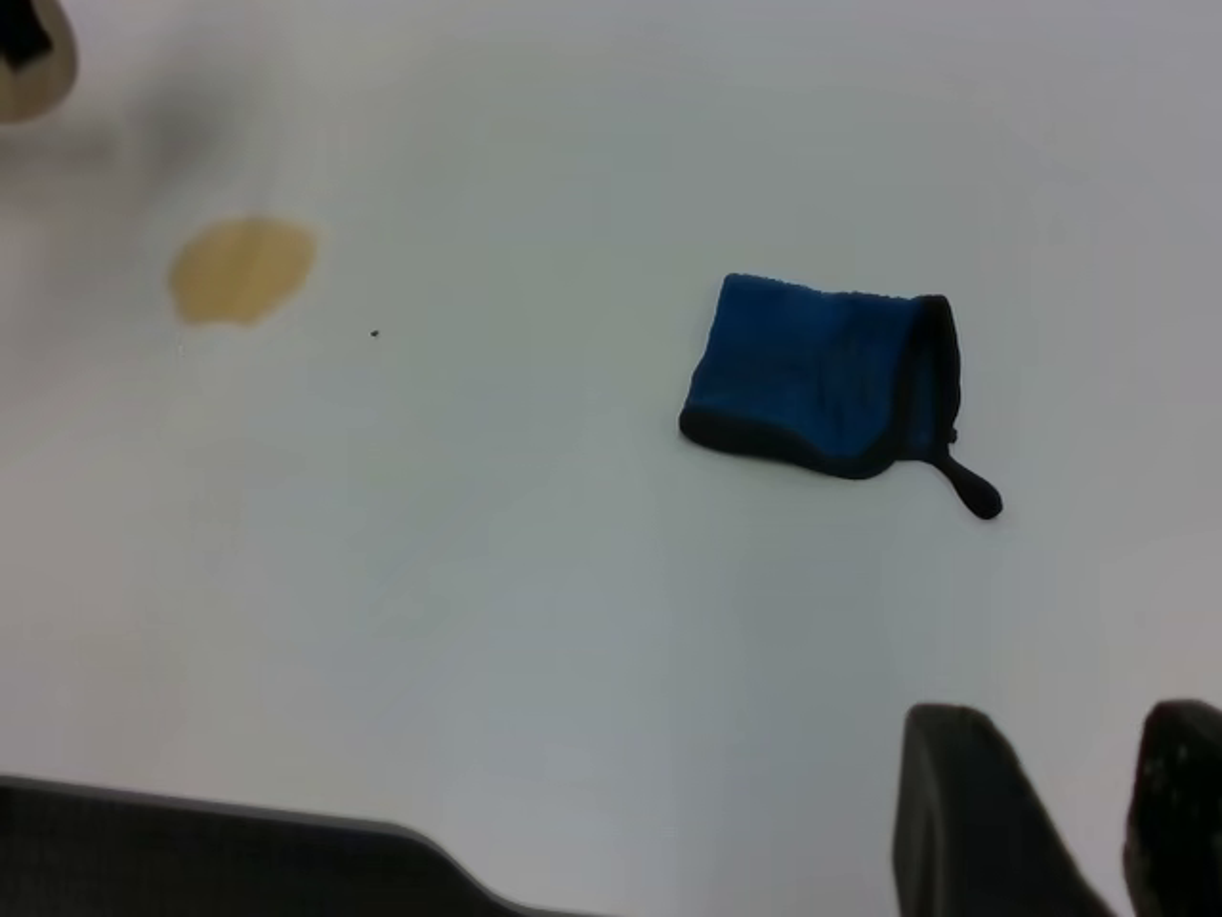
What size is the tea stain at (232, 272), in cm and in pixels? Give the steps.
True span ≈ 7.2 cm
Edge pixels: (170, 272), (308, 272)
Span in pixels = 308 - 170 = 138 px
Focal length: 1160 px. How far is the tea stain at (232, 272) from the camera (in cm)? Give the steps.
Depth = focal length · true span / span in pixels = 1160 · 7.2 / 138 = 60.5 cm
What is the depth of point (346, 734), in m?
0.486
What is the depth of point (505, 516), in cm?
54.1
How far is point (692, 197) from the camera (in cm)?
65.1
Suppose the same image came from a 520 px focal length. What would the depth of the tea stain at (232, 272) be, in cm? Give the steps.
Depth = focal length · true span / span in pixels = 520 · 7.2 / 138 = 27.1 cm
